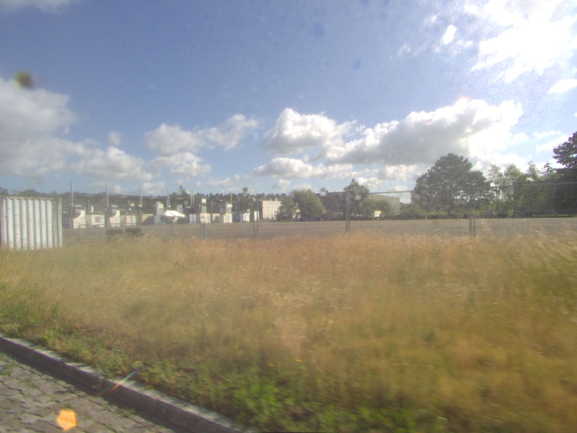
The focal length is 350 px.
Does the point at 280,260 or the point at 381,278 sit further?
the point at 280,260

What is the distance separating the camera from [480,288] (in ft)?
15.2

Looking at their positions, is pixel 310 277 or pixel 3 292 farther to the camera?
pixel 3 292

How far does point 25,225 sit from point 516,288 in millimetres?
19147

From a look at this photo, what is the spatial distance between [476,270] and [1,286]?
8459 millimetres

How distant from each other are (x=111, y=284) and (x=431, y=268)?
548cm

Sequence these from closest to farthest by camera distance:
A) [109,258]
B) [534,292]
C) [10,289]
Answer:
[534,292] < [10,289] < [109,258]

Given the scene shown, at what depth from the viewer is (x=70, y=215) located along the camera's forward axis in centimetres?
7204

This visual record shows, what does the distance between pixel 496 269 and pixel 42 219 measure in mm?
18894

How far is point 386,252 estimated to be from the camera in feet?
20.8

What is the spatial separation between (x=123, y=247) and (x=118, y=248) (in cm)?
15

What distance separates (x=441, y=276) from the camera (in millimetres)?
5526

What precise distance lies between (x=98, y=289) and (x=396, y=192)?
7820 millimetres

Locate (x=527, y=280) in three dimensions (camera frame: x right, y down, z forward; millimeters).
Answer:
(2942, 755, 4295)

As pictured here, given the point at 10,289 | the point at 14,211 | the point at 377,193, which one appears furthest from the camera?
the point at 14,211

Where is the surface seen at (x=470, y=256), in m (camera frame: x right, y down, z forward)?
(2.94, 0.61, 5.64)

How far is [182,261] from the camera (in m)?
8.25

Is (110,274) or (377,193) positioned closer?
(110,274)

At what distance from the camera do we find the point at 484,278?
5.21 metres

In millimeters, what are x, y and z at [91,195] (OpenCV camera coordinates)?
(-41533, -4302, 75552)

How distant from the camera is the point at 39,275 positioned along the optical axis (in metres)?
7.67

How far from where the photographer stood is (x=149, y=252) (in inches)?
419

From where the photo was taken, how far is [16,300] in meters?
5.81
